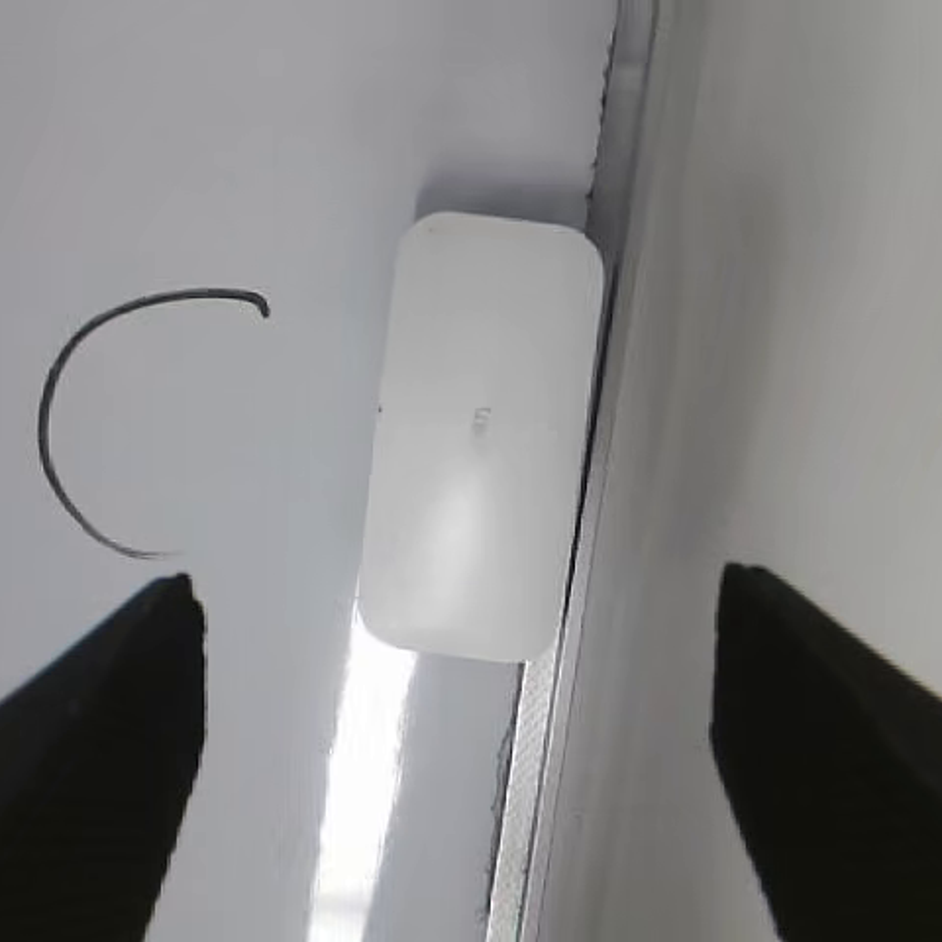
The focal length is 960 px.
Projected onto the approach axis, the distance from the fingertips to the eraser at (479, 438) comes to 0.15 metres.
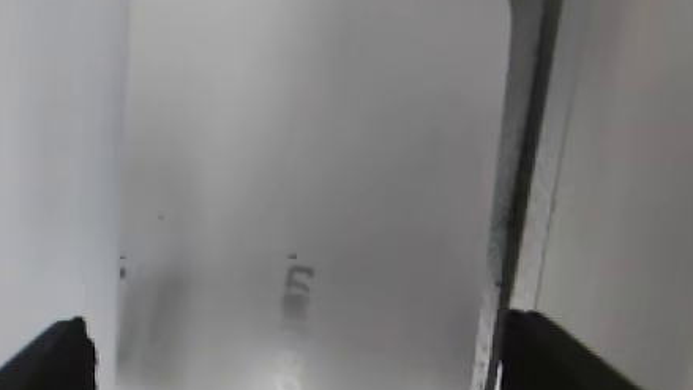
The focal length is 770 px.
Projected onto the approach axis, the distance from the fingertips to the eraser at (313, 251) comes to 0.02 metres.
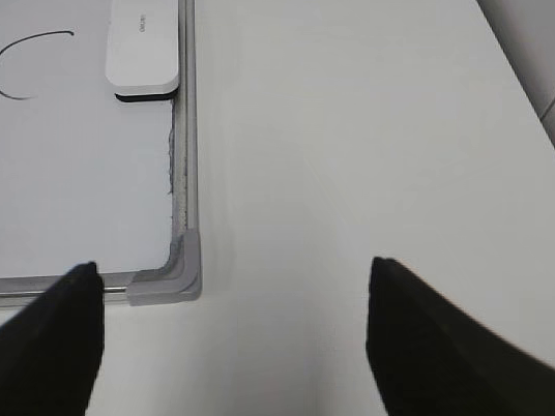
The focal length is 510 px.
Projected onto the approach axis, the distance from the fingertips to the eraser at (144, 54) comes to 0.34 metres.
